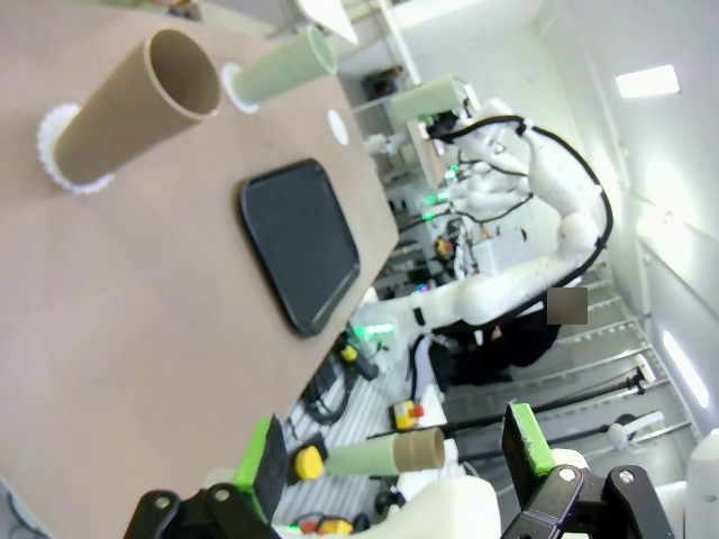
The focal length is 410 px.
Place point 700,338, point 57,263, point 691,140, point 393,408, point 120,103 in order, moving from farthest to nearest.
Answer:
point 700,338
point 691,140
point 393,408
point 57,263
point 120,103

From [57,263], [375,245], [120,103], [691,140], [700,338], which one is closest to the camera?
[120,103]

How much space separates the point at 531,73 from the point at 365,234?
499.1 cm

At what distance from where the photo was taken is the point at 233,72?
0.61m

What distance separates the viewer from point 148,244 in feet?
1.29

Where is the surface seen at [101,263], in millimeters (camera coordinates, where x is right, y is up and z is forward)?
(-242, 12, 334)

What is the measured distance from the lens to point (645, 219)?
11.478ft

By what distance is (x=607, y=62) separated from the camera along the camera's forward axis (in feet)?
10.06

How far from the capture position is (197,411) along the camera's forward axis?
399 mm

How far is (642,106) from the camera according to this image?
2.78 m

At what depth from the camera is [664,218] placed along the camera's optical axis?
3.04 meters

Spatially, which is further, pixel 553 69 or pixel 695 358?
pixel 553 69

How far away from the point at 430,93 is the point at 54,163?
868 millimetres

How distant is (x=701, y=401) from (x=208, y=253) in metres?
4.11

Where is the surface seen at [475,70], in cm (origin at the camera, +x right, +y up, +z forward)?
(155.0, 273.3, 480.7)

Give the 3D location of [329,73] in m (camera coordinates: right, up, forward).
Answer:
(-0.045, 0.315, 0.583)

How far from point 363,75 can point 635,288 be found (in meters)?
4.11

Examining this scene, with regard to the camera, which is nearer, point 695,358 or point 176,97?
point 176,97

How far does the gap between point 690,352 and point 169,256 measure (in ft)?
14.44

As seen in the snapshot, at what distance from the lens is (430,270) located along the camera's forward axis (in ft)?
8.93

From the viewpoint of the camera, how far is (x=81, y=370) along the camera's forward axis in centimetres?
28.7

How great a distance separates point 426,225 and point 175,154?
2283 millimetres
